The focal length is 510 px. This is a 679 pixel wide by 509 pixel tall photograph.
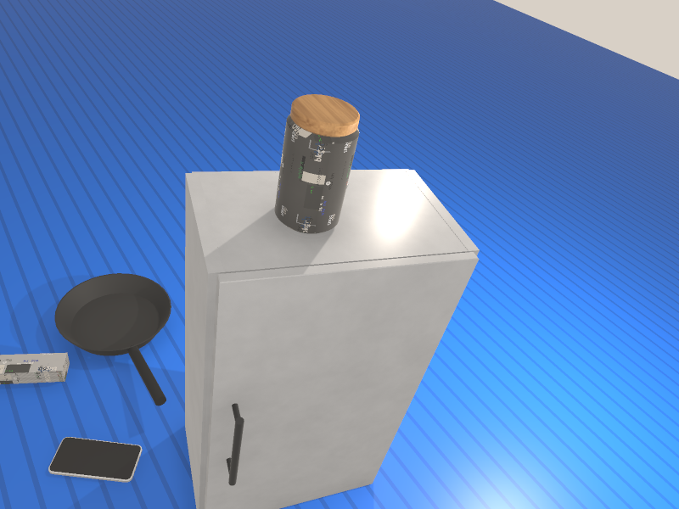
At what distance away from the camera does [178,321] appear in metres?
1.211

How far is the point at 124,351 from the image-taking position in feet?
3.578

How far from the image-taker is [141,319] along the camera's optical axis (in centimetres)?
119.0

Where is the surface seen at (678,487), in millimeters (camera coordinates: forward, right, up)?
(1122, 746, -513)

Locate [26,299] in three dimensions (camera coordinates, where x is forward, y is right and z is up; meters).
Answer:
(1.177, -0.722, -0.103)

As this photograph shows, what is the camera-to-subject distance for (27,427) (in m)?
0.951

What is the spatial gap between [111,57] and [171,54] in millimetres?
280

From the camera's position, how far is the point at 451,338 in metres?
1.341

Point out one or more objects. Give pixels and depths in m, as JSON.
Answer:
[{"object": "jar", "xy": [316, 162], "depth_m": 0.537}, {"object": "pan", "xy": [116, 319], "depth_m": 1.177}, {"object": "phone", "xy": [96, 459], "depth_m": 0.922}]

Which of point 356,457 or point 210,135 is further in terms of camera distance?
point 210,135

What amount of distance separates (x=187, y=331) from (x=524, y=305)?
105.5 cm

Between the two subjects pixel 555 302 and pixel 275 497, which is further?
pixel 555 302

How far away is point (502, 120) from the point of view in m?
2.631

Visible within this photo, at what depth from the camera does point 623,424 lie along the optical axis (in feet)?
4.033

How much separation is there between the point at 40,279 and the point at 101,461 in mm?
529

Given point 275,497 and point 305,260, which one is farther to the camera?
point 275,497

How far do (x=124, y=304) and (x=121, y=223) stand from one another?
0.327 meters

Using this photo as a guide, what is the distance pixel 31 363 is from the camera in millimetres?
1014
